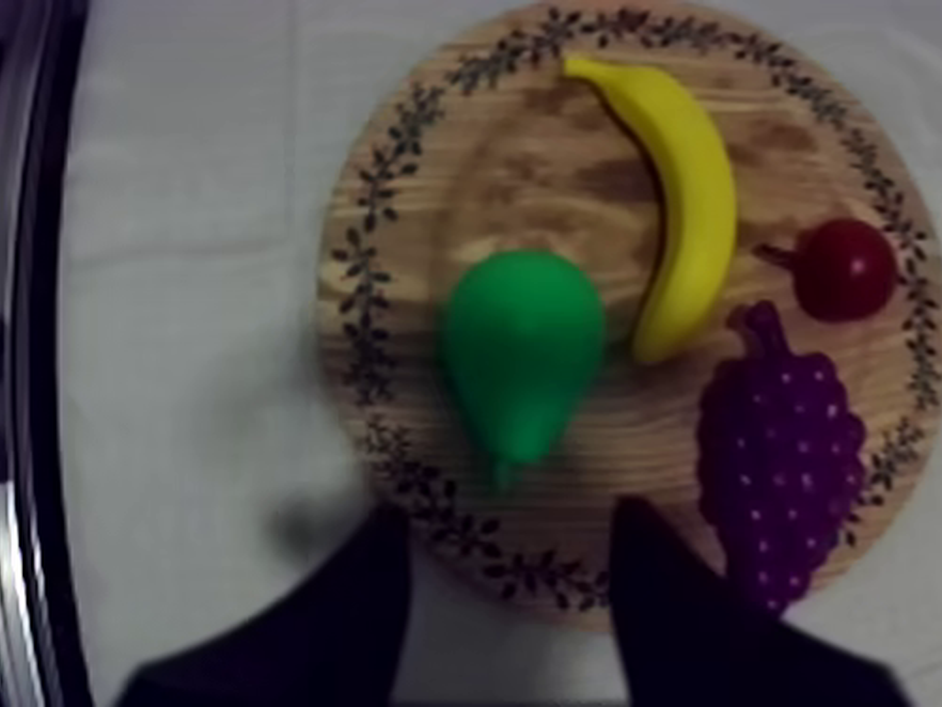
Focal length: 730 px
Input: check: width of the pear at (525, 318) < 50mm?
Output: Nope.
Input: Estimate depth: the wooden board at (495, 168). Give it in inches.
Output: 12.5in.
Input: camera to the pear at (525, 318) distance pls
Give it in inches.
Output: 10.3in.
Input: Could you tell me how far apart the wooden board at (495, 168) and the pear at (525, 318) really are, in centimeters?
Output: 9.1cm.
